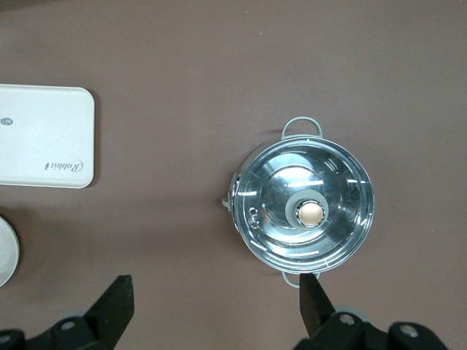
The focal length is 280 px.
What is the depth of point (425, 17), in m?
0.585
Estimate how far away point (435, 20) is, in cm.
58.5
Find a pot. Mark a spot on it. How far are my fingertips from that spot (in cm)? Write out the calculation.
Where the fingertips would meet: at (216, 278), depth ~ 16.4 cm
Pot: at (306, 211), depth ~ 44.6 cm
Ahead = object depth - fingertip depth = 44.6 - 16.4 = 28.2 cm
Right of the fingertips ~ 12.4 cm
Down from the fingertips ~ -0.3 cm
Distance = sqrt(ahead**2 + right**2 + down**2) = sqrt(28.2**2 + 12.4**2 + (-0.3)**2) = 30.8 cm
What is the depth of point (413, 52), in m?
0.592
